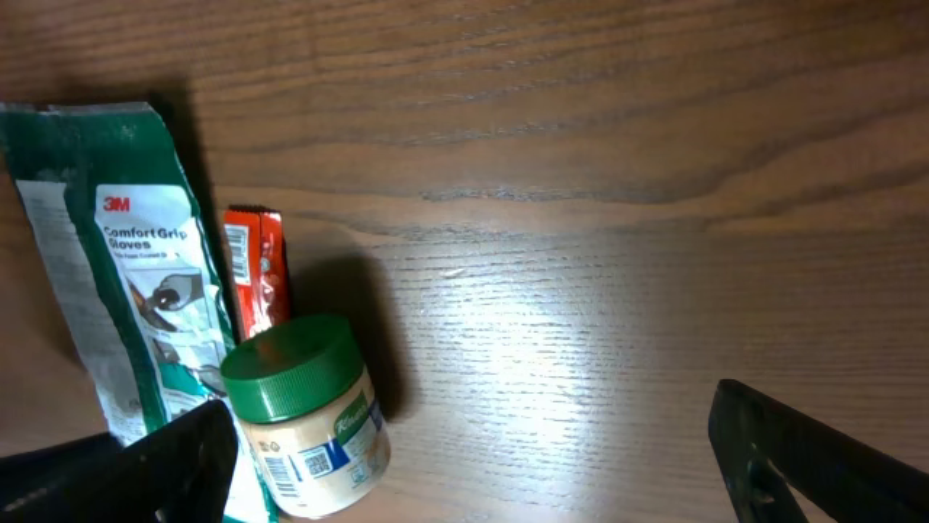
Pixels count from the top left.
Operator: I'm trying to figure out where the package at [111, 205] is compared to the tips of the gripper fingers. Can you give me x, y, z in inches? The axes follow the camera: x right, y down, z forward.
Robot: -7.6, -2.6, 6.4
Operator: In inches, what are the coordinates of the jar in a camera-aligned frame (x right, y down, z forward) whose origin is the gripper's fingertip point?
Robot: -2.9, 0.6, 4.6
